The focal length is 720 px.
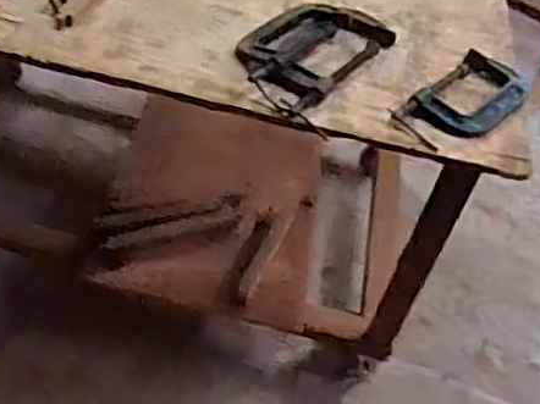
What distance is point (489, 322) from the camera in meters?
1.77

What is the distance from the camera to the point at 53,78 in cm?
210.5

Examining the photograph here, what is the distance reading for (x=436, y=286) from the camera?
1780mm

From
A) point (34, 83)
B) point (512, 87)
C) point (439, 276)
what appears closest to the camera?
point (512, 87)

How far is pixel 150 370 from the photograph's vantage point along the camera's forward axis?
5.115ft

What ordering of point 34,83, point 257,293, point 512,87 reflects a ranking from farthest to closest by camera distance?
point 34,83
point 257,293
point 512,87

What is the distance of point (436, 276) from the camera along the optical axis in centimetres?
179.3

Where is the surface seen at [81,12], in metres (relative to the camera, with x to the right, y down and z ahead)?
(-0.302, -0.304, 1.106)

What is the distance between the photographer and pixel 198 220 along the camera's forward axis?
1.58 m

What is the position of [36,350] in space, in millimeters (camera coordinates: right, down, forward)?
(-510, 326, 1551)

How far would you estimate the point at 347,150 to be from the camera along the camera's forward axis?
1991 millimetres

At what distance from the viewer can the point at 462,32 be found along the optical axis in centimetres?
123.6

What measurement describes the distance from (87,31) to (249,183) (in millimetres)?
650

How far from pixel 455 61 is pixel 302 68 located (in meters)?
0.27

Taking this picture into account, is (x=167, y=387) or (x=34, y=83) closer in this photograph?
(x=167, y=387)

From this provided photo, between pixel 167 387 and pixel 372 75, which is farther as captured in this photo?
pixel 167 387

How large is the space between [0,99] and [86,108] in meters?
0.26

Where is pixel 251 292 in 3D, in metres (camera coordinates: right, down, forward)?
(-0.040, 0.179, 1.465)

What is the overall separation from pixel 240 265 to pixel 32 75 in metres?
1.01

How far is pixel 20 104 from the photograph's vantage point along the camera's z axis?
2.12m

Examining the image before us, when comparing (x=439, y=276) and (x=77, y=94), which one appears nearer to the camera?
(x=439, y=276)

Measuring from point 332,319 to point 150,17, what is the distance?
0.70m

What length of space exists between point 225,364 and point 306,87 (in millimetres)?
762
